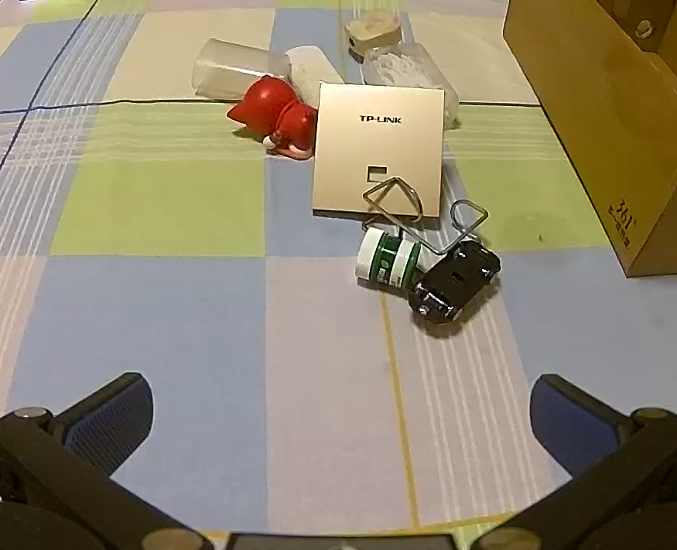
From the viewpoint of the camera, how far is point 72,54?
0.506 metres

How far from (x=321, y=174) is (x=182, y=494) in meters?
0.222

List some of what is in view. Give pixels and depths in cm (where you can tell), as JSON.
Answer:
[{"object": "wire clip", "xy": [395, 201]}, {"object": "small green-and-white bottle", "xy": [388, 259], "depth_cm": 33.3}, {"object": "black toy car", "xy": [453, 282], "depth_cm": 33.2}, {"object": "clear plastic cup", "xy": [233, 70]}, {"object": "red figurine", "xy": [279, 116], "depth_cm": 41.5}, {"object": "flat beige TP-LINK panel", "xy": [380, 158], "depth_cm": 37.8}]

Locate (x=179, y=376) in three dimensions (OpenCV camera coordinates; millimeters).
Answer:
(-87, 56, 304)

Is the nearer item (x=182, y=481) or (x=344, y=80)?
(x=182, y=481)

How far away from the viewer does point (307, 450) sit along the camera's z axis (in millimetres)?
283

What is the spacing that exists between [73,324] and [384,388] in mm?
185

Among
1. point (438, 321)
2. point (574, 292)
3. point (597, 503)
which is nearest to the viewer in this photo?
point (597, 503)

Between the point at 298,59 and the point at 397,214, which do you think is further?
the point at 298,59

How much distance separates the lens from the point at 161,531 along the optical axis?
0.064 m

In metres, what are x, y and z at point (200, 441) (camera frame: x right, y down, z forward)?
(-0.071, 0.086, 0.281)

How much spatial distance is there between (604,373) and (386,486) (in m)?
0.150

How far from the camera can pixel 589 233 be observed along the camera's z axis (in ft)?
1.290

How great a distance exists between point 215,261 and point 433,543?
311 millimetres

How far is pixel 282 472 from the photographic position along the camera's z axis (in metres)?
0.274

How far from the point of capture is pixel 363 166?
0.379m

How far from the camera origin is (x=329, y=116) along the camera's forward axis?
14.99 inches

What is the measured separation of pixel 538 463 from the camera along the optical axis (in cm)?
28.1
